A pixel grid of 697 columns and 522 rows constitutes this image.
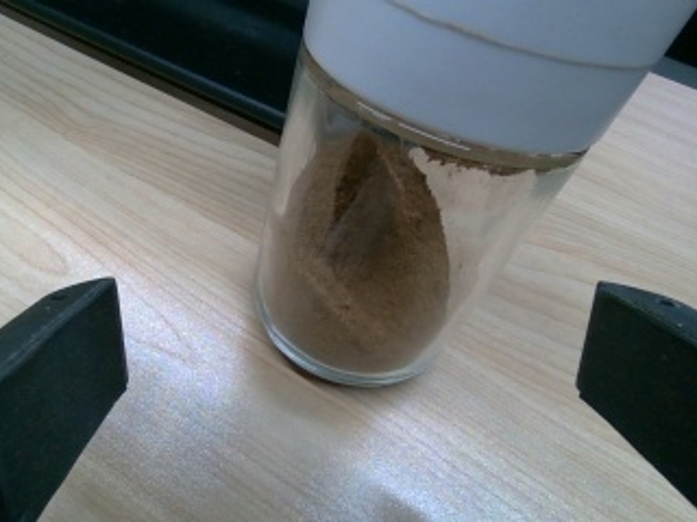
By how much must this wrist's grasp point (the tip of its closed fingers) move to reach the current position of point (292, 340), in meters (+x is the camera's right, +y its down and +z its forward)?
(-0.014, 0.013, 0.012)

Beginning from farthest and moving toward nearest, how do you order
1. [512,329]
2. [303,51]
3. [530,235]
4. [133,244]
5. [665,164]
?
[665,164] > [530,235] > [512,329] > [133,244] > [303,51]

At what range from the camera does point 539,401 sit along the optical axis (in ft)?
0.494

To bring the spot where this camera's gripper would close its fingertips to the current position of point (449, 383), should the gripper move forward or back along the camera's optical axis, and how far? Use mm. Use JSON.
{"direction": "forward", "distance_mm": 33}

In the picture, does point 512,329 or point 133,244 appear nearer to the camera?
point 133,244

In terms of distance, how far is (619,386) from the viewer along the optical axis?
8.5 centimetres

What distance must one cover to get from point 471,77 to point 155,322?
4.17 inches

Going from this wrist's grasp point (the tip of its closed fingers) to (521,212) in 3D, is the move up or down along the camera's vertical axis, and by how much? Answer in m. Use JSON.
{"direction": "up", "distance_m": 0.018}

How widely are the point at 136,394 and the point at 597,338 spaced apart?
10.4 centimetres

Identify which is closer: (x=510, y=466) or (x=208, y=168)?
(x=510, y=466)

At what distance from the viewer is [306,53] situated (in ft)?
0.279

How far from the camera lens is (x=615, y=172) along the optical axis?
0.277 metres

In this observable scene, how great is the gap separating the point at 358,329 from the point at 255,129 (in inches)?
5.22

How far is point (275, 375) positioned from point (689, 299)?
0.596 feet

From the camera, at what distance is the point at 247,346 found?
13.4 centimetres

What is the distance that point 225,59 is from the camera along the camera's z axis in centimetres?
23.1

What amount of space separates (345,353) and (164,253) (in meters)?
0.071

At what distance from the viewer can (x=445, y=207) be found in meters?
0.086

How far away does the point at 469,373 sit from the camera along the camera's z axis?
15.1 cm

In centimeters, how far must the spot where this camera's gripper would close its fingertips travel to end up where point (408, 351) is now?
2.3

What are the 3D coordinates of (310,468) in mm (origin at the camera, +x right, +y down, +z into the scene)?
(-10, 51, 116)

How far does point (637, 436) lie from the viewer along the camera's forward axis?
0.271ft

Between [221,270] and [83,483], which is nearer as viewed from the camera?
[83,483]

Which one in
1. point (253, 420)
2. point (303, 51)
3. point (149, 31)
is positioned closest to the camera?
point (303, 51)

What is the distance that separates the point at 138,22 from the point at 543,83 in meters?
0.238

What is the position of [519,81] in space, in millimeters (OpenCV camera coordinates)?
(23, -25, 67)

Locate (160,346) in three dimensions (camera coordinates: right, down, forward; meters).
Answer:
(-0.052, 0.024, 0.126)
